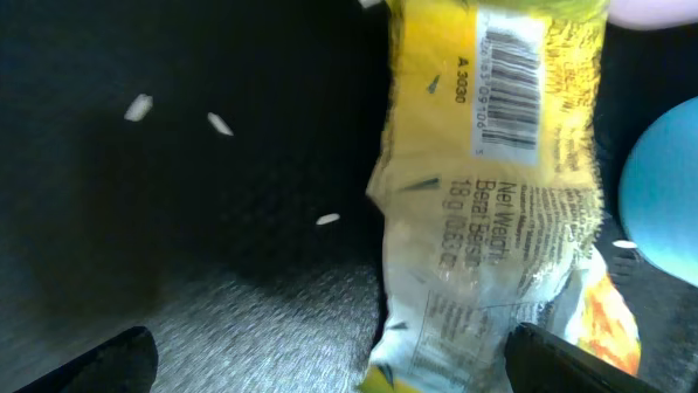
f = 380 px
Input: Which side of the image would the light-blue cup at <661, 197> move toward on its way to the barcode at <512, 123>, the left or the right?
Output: Left
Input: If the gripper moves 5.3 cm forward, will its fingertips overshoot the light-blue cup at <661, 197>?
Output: Yes
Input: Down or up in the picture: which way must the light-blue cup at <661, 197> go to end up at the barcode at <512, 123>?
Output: Up
